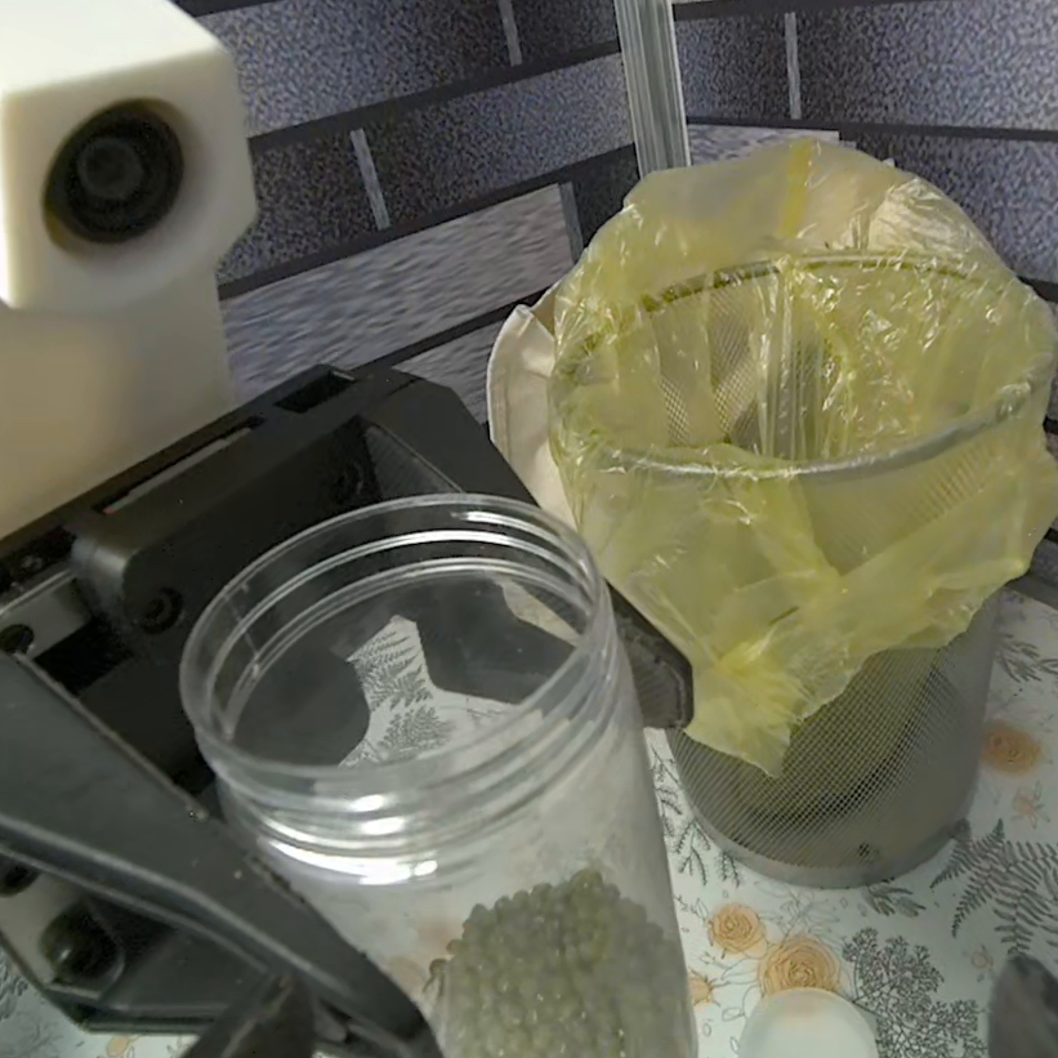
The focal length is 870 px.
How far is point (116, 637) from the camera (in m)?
0.151
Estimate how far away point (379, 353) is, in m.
0.727
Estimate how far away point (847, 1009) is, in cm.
42.9
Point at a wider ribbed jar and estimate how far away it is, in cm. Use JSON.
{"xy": [441, 879], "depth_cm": 11.3}
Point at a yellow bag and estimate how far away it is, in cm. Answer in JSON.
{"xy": [811, 476], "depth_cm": 32.6}
